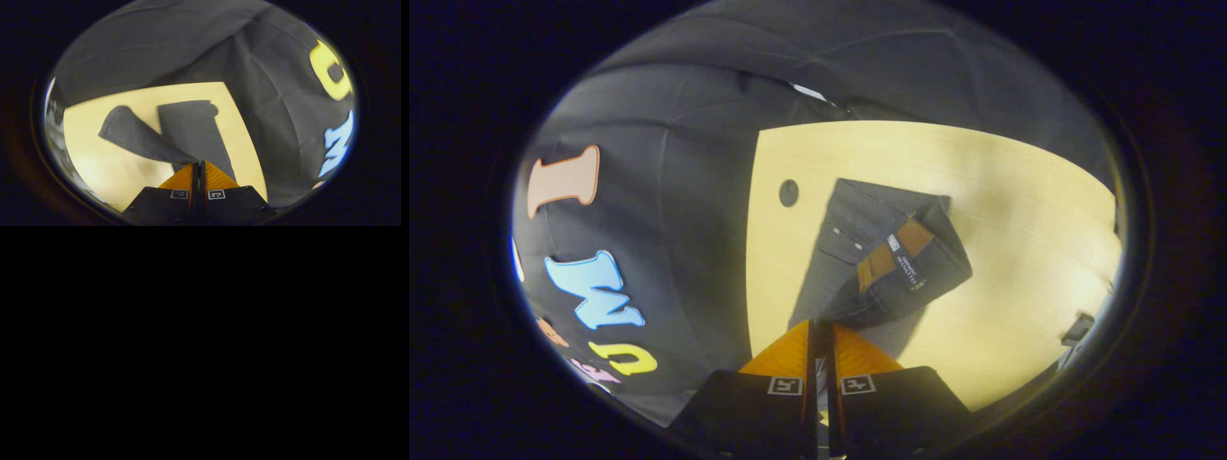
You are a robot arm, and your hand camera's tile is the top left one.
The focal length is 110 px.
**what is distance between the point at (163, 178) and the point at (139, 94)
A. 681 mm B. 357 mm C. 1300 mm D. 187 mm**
B

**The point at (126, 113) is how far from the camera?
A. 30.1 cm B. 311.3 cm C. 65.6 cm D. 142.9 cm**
A

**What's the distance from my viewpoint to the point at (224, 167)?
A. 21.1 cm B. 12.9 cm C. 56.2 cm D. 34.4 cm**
D

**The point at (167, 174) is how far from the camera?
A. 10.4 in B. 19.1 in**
A

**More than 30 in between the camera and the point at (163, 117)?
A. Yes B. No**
B

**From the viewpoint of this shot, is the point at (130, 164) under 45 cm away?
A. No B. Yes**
B

